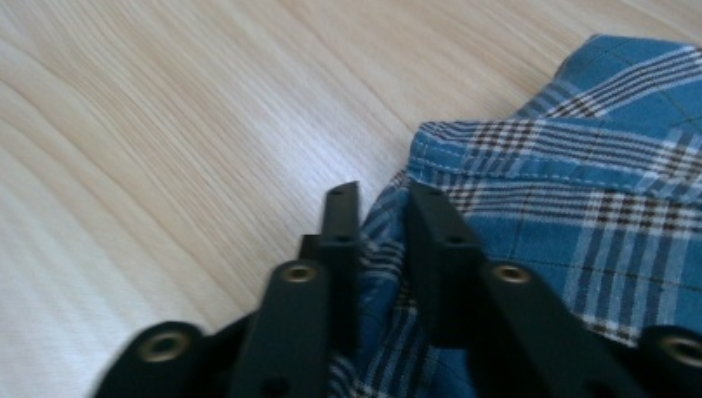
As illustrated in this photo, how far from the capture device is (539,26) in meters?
0.171

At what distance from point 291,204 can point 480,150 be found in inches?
2.42

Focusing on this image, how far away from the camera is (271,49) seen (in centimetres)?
15.1

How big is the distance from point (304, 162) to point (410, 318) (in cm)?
6.6

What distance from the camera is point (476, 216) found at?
0.104 meters

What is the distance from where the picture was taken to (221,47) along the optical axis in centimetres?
14.9

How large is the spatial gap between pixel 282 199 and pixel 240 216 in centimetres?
1.5

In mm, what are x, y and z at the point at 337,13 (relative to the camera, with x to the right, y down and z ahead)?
(-6, -80, 163)

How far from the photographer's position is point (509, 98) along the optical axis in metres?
0.152

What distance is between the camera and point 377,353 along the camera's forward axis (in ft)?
0.286

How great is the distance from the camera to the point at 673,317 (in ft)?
0.293

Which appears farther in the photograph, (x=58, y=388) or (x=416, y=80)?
(x=416, y=80)

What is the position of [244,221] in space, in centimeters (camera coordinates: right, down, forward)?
(-3.5, 0.7, 12.2)

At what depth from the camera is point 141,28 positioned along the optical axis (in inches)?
5.89

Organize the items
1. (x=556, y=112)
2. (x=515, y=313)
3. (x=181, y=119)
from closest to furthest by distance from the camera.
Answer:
(x=515, y=313) → (x=556, y=112) → (x=181, y=119)

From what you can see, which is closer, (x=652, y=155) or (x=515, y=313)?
(x=515, y=313)

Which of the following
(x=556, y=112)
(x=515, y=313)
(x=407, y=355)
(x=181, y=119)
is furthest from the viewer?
(x=181, y=119)

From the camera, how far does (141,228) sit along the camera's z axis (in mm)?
117

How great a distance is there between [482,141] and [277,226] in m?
0.068

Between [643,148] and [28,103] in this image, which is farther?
[28,103]

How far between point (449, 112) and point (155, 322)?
12.3 cm

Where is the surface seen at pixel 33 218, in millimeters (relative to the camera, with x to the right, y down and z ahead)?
(-99, 6, 115)

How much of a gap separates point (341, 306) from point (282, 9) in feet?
0.448
